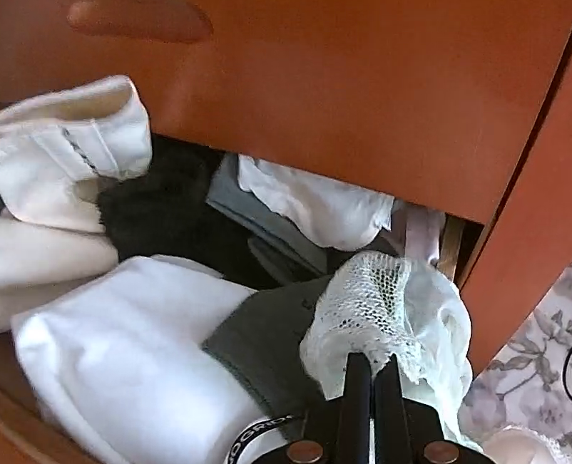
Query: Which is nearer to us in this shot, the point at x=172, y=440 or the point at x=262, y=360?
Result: The point at x=172, y=440, it seems.
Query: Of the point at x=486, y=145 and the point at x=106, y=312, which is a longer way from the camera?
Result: The point at x=106, y=312, by depth.
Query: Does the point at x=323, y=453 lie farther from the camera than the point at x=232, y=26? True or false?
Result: False
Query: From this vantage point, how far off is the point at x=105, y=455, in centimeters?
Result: Close to 17.5 cm.
